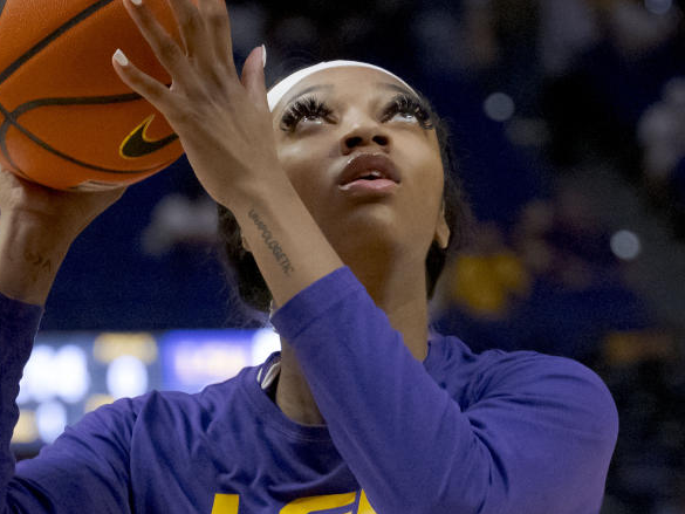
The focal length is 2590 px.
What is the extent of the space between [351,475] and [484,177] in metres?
15.5

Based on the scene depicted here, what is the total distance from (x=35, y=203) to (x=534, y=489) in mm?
1101

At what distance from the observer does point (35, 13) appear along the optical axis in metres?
3.55

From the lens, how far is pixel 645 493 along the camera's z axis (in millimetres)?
16407

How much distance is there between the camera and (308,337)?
2942mm

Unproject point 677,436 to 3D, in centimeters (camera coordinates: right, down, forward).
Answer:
(227, 121, 1751)

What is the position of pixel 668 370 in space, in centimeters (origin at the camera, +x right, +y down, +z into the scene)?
(225, 78, 1789)

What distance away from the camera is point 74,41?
3.51m

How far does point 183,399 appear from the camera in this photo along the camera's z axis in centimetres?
402

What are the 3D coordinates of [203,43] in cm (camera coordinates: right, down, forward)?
(-16, -25, 301)

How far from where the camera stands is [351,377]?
289 cm

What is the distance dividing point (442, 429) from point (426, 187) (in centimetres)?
94

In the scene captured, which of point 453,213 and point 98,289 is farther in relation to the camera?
point 98,289

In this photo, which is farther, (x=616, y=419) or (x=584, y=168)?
(x=584, y=168)

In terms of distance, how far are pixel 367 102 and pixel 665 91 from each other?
16.9 m

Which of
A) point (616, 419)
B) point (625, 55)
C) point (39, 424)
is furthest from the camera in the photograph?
point (625, 55)

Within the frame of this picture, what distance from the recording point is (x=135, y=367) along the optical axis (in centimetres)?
1501

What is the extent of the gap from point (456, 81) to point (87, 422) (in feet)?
52.5

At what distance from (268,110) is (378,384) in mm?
455

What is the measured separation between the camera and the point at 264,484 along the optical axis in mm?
3644

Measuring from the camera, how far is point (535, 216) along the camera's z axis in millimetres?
18160

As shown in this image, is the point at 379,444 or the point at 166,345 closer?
the point at 379,444

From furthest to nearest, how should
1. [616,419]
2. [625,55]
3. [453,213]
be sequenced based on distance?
1. [625,55]
2. [453,213]
3. [616,419]
